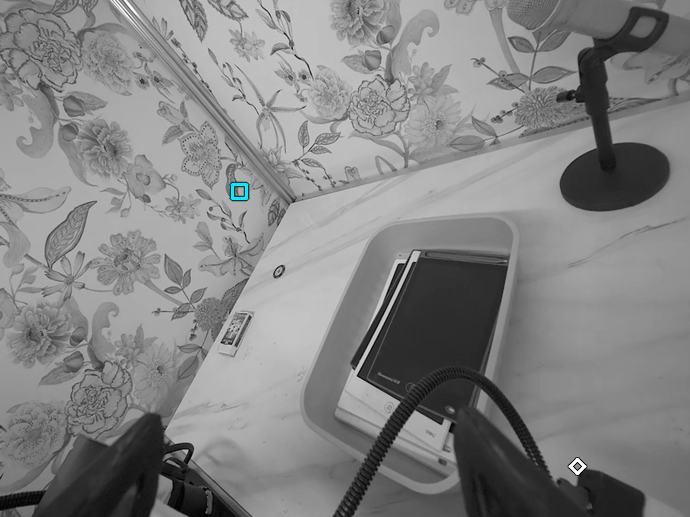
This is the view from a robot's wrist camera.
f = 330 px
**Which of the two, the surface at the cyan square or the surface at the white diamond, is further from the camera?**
The surface at the cyan square

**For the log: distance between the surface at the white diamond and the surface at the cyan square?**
0.928 metres

